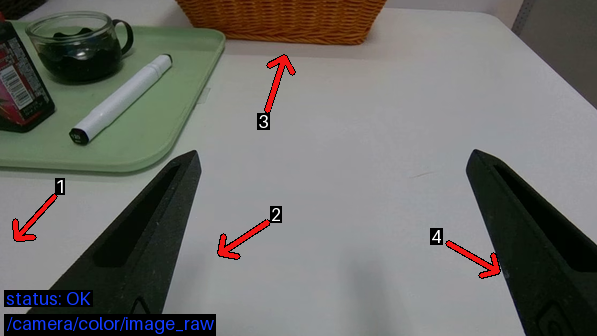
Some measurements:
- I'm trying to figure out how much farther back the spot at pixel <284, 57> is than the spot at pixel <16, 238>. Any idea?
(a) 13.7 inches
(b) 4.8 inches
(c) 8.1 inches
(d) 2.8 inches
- c
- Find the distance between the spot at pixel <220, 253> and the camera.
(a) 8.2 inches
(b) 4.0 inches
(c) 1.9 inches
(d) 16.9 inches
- a
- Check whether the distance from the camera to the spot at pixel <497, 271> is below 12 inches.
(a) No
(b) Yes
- b
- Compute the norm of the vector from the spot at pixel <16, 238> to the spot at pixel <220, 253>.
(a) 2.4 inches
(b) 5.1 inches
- b
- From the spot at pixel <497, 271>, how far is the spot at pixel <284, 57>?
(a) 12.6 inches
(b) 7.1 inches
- a
